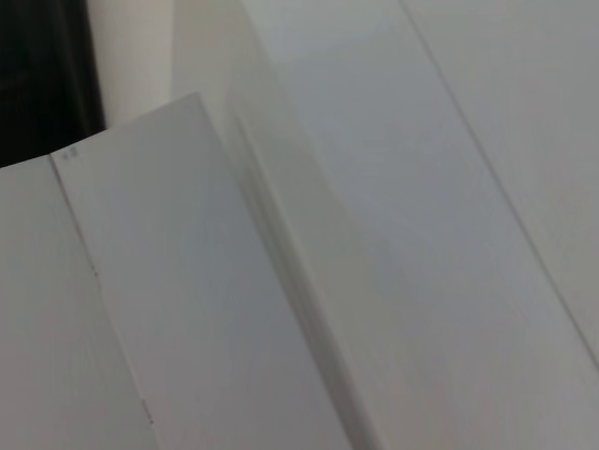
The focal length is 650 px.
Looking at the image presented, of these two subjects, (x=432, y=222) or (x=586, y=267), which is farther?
(x=432, y=222)

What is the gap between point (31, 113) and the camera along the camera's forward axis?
401.5 centimetres

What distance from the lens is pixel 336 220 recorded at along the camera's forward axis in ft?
3.572

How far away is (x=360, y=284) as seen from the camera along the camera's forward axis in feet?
3.554

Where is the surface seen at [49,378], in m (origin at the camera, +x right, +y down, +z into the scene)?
(-0.540, 0.333, 1.421)

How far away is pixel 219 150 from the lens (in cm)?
150.2

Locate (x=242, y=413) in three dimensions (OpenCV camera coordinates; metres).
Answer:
(-0.124, 0.408, 1.411)

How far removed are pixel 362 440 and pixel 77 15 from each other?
2.393 metres

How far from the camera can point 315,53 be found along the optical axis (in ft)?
3.029

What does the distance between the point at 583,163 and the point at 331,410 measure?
982 mm

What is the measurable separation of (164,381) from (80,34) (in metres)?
2.143

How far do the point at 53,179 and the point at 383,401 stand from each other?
887 mm

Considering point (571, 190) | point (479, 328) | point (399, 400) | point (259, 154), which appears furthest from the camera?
point (259, 154)

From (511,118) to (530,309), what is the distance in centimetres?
20.0

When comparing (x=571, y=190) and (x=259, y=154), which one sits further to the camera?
(x=259, y=154)

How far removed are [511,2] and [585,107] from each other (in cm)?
10.9

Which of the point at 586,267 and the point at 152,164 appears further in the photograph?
the point at 152,164

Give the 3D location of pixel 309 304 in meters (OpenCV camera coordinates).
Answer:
(0.021, 0.169, 1.394)

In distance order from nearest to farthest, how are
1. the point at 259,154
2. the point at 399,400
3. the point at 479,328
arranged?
the point at 479,328 → the point at 399,400 → the point at 259,154

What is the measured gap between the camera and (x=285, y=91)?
107.6 centimetres

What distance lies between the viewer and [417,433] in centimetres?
107.2

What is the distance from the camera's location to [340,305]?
3.982ft

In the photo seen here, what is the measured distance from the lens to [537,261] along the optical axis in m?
0.635
